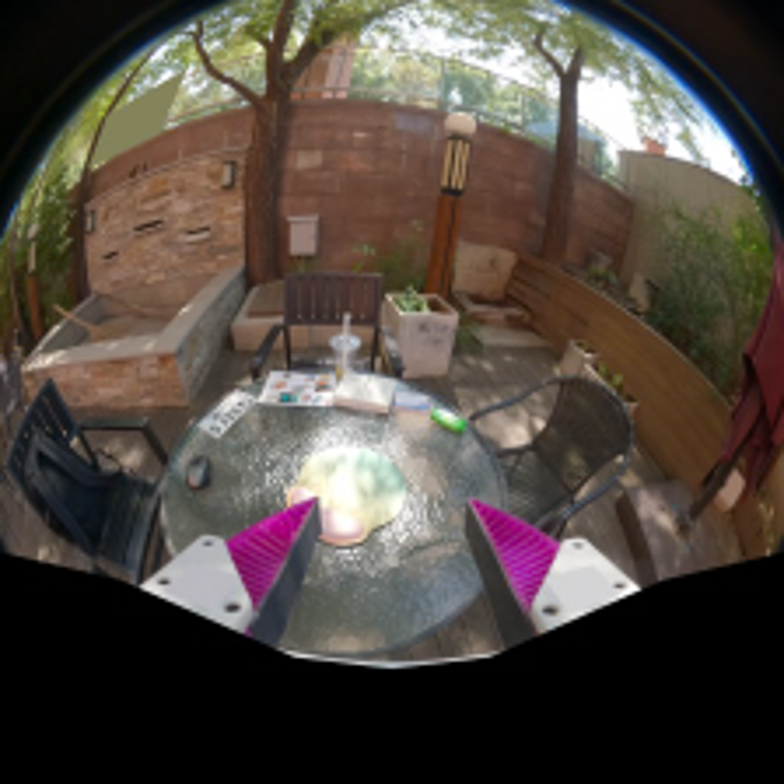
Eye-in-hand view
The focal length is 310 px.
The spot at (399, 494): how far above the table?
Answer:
0.0 cm
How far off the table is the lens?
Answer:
51.5 cm
